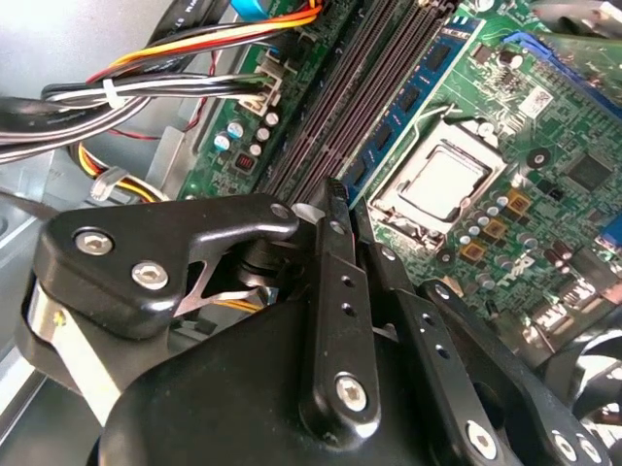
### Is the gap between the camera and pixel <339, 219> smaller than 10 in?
yes

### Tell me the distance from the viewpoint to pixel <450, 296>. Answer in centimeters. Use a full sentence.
The depth of pixel <450, 296> is 12.0 cm.

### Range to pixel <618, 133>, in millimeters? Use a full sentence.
Pixel <618, 133> lies at roughly 195 mm from the camera.

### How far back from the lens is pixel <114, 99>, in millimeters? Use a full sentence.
The estimated depth of pixel <114, 99> from the camera is 133 mm.

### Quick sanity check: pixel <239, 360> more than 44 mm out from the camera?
yes

